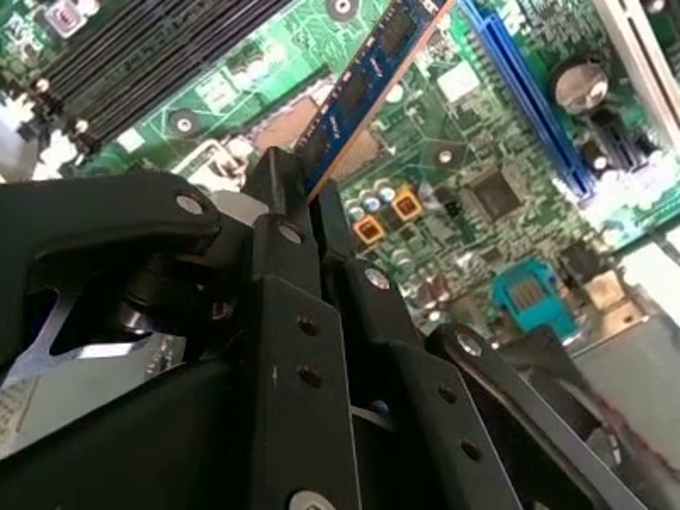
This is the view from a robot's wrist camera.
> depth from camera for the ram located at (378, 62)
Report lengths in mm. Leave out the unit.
146
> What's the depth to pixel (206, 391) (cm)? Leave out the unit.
8.1
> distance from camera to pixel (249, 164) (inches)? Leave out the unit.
10.5
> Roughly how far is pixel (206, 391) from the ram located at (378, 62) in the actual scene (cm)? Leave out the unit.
9.1
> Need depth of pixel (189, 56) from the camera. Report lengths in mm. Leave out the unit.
237
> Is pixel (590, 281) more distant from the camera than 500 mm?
No.
